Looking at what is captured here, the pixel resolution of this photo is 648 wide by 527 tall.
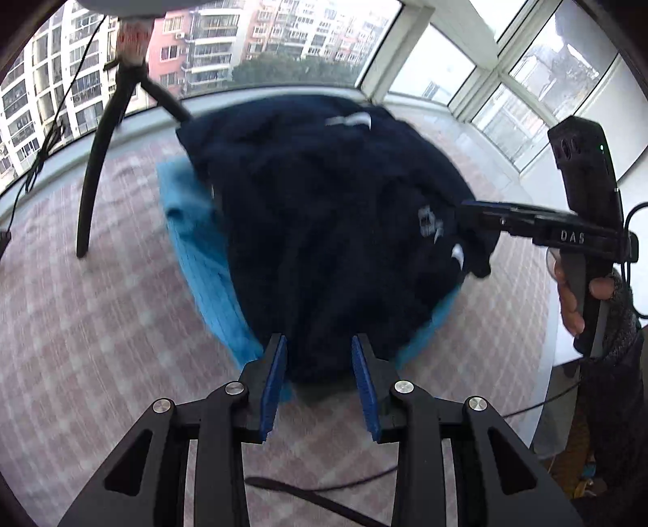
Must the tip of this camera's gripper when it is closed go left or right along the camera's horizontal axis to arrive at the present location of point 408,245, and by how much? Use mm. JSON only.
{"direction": "right", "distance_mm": 65}

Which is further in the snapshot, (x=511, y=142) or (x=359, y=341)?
(x=511, y=142)

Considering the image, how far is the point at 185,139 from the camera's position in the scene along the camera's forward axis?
17.8 cm

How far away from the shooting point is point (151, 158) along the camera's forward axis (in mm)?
268

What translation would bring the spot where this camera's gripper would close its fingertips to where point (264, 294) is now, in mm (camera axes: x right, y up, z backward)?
(-36, 22, -22)

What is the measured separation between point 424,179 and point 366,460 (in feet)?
0.894

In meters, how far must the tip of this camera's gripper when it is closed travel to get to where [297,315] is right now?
0.025

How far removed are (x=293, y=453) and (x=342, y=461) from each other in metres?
0.046

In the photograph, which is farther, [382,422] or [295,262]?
[295,262]

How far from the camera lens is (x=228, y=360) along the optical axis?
206 mm

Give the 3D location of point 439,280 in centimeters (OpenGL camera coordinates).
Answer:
(9.0, -0.5, -17.5)

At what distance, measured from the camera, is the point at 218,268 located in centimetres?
17.1

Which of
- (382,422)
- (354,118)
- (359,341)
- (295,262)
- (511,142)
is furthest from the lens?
(511,142)

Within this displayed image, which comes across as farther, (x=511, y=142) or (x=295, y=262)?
(x=511, y=142)

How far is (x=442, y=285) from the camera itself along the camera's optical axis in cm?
17.6

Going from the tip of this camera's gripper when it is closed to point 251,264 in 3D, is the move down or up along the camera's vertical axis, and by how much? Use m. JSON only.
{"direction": "up", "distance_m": 0.041}

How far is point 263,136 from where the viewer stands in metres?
0.183

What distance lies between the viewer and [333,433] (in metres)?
0.191

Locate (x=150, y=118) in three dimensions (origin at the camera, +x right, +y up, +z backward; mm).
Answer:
(-292, 263, -283)

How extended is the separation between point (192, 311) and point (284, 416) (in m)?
0.129

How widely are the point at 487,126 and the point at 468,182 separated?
791 mm

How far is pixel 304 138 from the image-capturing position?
0.184m

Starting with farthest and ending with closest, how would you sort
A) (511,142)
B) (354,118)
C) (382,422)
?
(511,142) → (354,118) → (382,422)

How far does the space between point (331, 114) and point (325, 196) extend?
0.373 feet

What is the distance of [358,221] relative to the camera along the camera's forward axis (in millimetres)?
172

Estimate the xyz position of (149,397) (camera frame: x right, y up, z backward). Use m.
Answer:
(-0.155, -0.110, -0.163)

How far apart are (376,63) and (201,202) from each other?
23.43 inches
